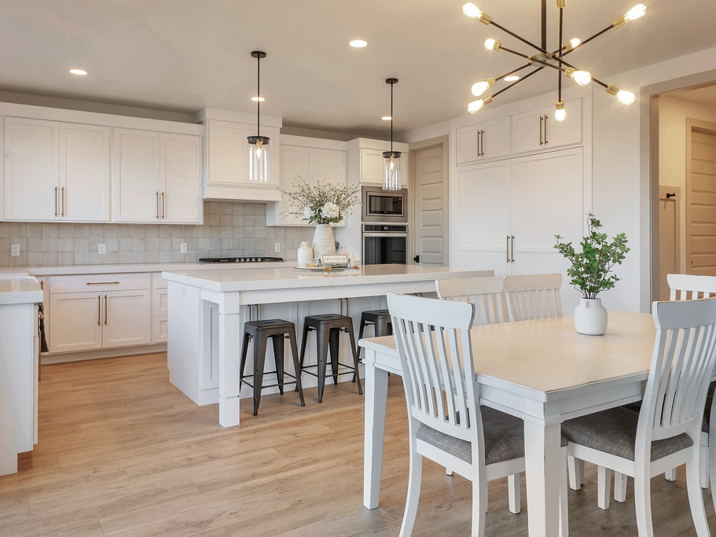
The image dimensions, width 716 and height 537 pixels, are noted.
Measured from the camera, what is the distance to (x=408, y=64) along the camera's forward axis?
412 centimetres

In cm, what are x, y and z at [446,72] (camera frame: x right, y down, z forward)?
(72, -158, 432)

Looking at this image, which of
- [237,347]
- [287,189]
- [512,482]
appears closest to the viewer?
[512,482]

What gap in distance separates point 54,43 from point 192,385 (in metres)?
2.52

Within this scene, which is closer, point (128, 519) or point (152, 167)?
point (128, 519)

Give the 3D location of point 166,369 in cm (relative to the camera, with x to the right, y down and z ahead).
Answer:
(-160, 85, 456)

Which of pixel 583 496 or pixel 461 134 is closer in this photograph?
pixel 583 496

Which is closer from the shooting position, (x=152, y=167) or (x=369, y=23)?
(x=369, y=23)

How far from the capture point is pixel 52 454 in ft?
9.04

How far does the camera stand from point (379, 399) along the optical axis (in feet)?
6.86

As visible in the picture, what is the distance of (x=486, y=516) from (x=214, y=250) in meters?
4.61

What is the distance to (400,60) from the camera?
405 centimetres

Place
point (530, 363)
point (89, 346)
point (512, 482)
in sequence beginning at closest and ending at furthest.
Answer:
1. point (530, 363)
2. point (512, 482)
3. point (89, 346)

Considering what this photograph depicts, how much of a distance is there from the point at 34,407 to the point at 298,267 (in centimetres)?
199

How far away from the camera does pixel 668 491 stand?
225 cm

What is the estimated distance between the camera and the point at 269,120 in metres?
5.78

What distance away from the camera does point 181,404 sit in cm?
357

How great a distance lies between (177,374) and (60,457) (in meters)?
1.26

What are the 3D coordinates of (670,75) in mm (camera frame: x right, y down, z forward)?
(2356, -1460, 3997)

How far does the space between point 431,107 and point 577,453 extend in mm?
4296

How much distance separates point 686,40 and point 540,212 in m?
1.78

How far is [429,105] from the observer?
17.6 ft

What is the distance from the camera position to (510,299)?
2.78 metres
